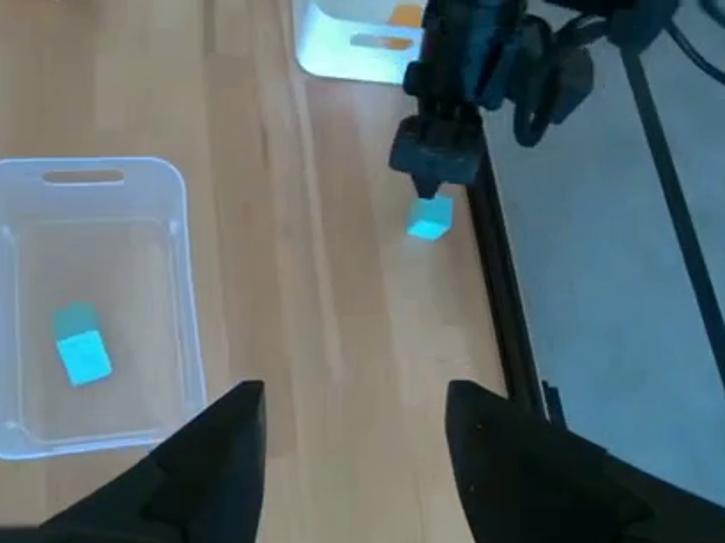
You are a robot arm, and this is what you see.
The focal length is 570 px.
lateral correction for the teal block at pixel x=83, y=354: left
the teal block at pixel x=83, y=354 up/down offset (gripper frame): down by 117mm
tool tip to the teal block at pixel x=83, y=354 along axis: 282mm
